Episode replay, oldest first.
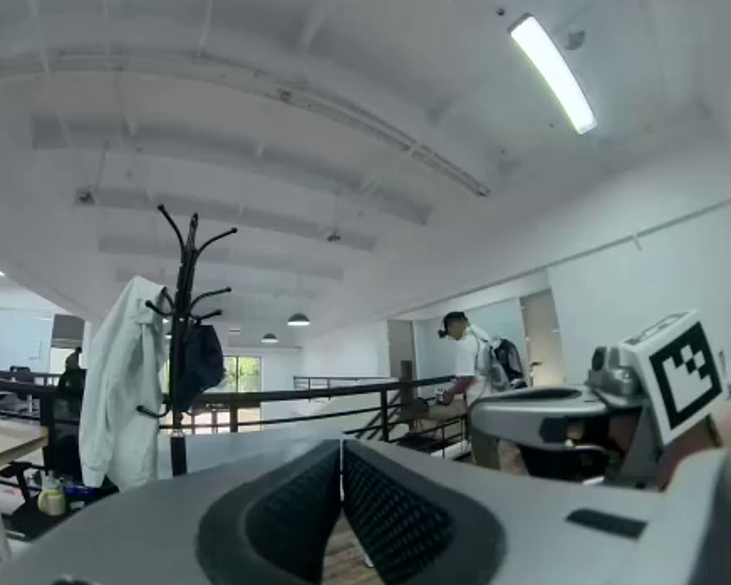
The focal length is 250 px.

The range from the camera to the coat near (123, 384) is 2 feet.
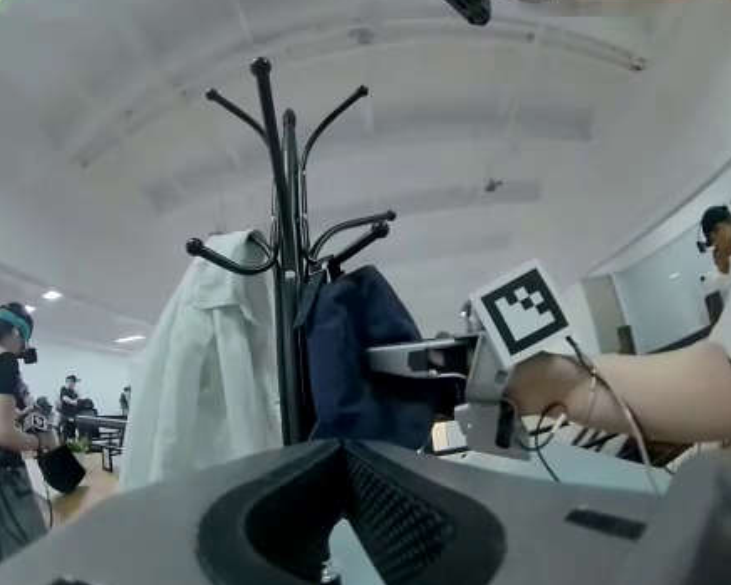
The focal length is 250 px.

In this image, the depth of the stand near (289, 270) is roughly 1 foot.
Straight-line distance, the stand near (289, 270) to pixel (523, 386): 1 foot.
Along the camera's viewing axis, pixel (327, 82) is 6 feet out.
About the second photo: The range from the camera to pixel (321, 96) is 7 feet.
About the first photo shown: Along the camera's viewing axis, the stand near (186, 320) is 2 feet out.
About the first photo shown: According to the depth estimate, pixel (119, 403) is 2 feet from the camera.
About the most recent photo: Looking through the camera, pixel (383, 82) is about 7 feet away.
